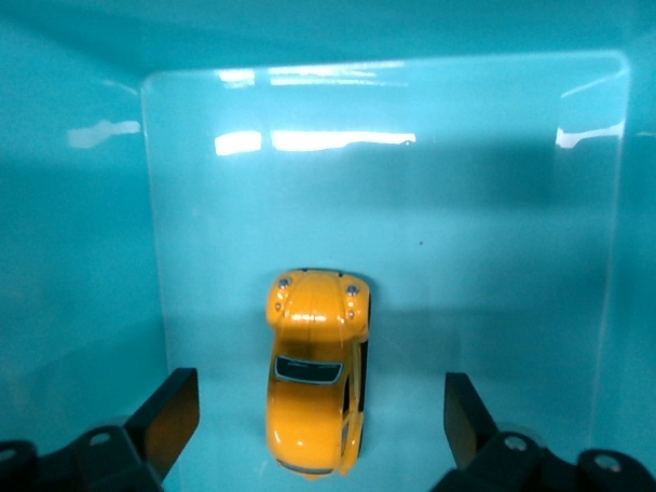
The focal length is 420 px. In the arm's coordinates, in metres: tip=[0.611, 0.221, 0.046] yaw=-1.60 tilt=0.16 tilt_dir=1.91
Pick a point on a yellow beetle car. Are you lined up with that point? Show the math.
Yellow beetle car: at (313, 379)
Spot straight below the gripper: (330, 375)
Gap right in the image ≈ -0.007 m
Gap up in the image ≈ -0.001 m
Image right, in the arm's axes = (cos(yaw), sin(yaw)) = (cos(-1.60), sin(-1.60)) = (-0.029, -1.000)
Image up, in the arm's axes = (-sin(yaw), cos(yaw)) = (1.000, -0.029)
Move = gap right × image right + gap up × image up = -0.007 × (-0.029, -1.000) + (-0.001) × (1.000, -0.029) = (-0.001, 0.007) m
Goal = tip + move = (0.611, 0.221) + (-0.001, 0.007) = (0.610, 0.228) m
Distance to move = √((-0.001)² + 0.007²) = 0.007 m
Lined up (within 0.02 m)? 0.007 < 0.02, so yes
